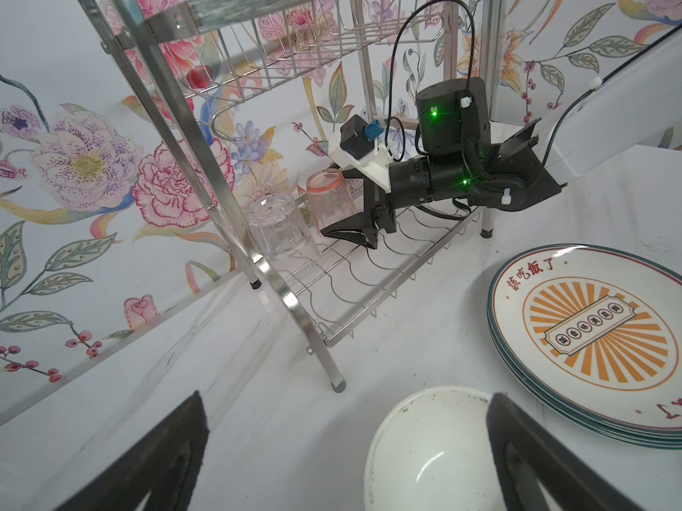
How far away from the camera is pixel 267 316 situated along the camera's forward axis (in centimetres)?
43.5

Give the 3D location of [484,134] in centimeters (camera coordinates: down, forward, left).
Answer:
(-12.5, 30.9, -15.8)

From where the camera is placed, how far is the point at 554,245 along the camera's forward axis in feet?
1.159

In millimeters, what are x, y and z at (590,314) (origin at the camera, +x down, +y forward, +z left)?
(58, 303, -268)

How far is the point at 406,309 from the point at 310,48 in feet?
1.449

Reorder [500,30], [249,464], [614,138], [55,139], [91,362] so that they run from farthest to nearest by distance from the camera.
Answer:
[500,30]
[91,362]
[55,139]
[249,464]
[614,138]

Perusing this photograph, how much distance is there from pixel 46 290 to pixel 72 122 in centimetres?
22.5

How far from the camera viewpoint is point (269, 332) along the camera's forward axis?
0.413 metres

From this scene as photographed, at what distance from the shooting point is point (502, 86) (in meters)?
0.733

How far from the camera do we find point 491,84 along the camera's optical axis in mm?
740

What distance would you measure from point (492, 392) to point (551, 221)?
286 millimetres

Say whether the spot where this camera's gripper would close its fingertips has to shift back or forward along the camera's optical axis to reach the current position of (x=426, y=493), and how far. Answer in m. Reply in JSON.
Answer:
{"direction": "forward", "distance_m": 0.112}

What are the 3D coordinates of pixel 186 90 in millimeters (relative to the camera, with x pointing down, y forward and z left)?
(-228, 423, 226)

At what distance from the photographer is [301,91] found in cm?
51.9

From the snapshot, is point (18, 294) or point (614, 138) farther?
point (18, 294)

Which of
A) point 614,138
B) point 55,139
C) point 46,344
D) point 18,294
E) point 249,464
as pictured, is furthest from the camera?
point 46,344

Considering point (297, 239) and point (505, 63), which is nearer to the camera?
point (297, 239)

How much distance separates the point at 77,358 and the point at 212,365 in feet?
0.856

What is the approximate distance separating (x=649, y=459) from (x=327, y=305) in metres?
0.341

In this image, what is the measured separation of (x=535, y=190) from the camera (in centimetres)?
29.7

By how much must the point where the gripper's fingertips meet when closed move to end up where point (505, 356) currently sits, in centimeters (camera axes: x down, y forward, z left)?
(4.5, 18.7, -16.2)

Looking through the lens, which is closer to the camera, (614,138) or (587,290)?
(614,138)

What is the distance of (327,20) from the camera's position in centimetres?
49.3

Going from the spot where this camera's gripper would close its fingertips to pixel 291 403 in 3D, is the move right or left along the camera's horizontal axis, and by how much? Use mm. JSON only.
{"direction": "left", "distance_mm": 57}

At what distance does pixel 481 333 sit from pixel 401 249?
17.6 centimetres

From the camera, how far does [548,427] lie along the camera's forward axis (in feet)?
0.858

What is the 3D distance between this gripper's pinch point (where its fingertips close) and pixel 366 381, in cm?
25.1
